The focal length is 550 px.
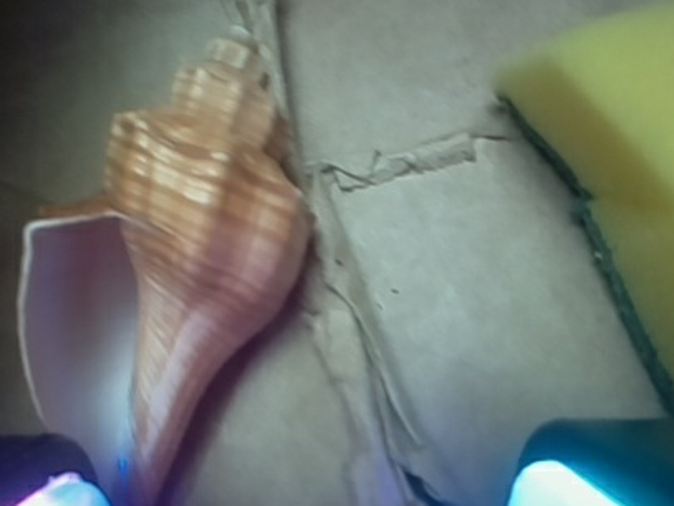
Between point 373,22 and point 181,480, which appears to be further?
point 373,22

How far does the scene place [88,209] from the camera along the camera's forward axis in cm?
6.1

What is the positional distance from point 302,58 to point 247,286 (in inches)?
1.99

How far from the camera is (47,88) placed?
95 millimetres

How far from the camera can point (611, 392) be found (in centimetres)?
7.8

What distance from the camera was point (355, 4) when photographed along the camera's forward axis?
9.9cm

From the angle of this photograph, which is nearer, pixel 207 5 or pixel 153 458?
pixel 153 458

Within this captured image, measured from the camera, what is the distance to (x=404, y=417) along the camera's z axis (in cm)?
7.8

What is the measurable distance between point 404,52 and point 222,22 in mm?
32

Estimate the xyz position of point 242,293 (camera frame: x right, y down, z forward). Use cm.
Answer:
(-1.1, 0.5, 6.4)

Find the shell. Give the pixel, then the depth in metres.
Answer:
[194, 247], 0.059 metres

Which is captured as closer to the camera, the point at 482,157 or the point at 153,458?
the point at 153,458

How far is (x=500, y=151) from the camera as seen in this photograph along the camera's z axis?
89 mm

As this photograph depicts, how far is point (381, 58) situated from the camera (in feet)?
0.314

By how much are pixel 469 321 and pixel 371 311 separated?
14 millimetres

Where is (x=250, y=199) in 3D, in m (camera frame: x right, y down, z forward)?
(-0.010, -0.006, 0.061)

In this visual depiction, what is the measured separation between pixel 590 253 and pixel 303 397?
0.048 metres

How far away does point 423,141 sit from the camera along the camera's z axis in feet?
0.298
